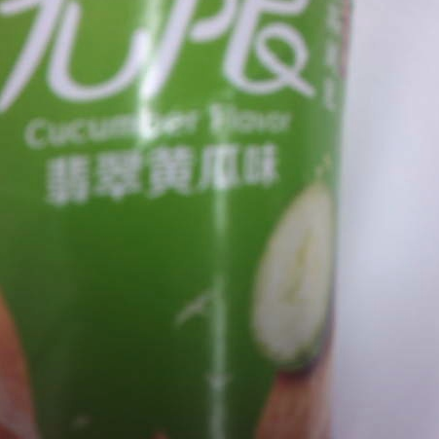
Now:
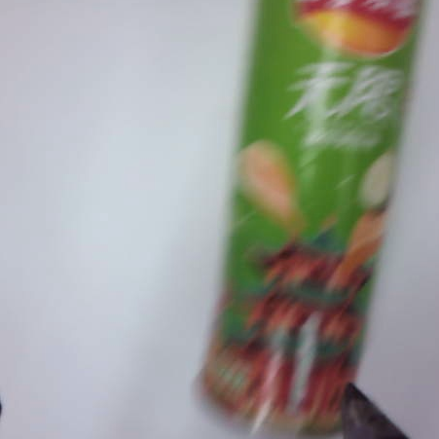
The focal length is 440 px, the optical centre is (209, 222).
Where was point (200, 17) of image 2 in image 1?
out of view
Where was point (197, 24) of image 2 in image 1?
out of view
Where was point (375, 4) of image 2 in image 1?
out of view
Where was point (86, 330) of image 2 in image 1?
out of view
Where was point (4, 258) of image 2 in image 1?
out of view
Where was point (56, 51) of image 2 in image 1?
out of view
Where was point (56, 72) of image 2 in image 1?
out of view
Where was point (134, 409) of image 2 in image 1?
out of view
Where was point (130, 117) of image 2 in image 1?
out of view
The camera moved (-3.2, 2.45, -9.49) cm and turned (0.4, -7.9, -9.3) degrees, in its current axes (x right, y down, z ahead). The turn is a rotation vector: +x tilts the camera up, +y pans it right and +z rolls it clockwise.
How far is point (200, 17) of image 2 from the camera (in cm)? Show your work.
Match in image 1: out of view, so can't triangulate
Estimated depth ≈ 22.3 cm
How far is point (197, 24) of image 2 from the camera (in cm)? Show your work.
Match in image 1: out of view, so can't triangulate
Estimated depth ≈ 22.3 cm
